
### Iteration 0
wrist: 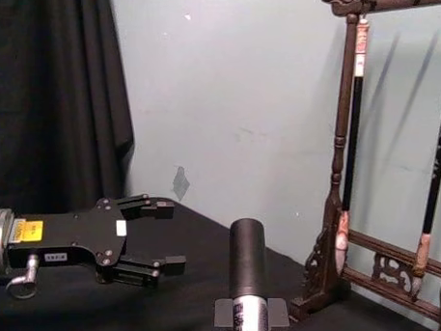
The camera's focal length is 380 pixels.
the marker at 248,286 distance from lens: 15.6cm.
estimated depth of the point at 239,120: 63.5cm.
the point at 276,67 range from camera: 55.2cm.
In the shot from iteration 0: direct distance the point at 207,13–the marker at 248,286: 59.5cm.
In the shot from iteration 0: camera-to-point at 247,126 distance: 62.0cm.

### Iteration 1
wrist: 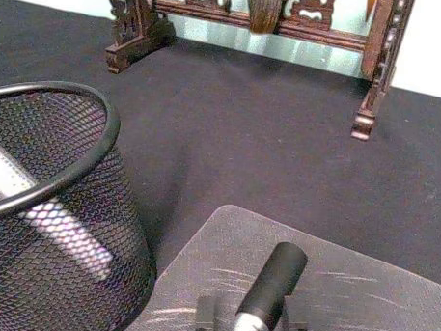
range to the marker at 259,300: 17.2cm.

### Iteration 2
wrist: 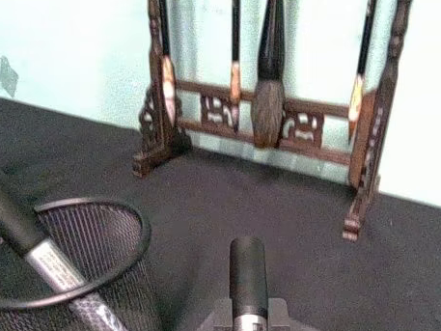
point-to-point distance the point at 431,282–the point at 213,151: 31.0cm.

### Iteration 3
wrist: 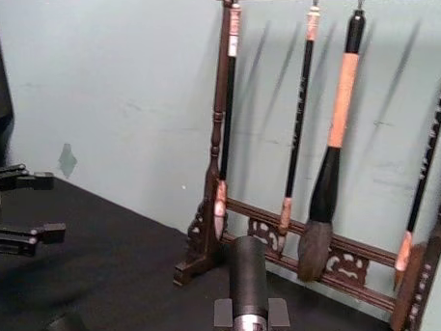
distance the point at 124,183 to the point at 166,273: 25.2cm.
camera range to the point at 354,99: 39.9cm.
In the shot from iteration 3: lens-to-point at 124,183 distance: 68.5cm.
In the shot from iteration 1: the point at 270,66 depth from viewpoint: 40.2cm.
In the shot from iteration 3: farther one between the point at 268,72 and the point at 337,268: The point at 268,72.
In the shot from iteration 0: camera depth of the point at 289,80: 53.4cm.
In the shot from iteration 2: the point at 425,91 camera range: 35.1cm.
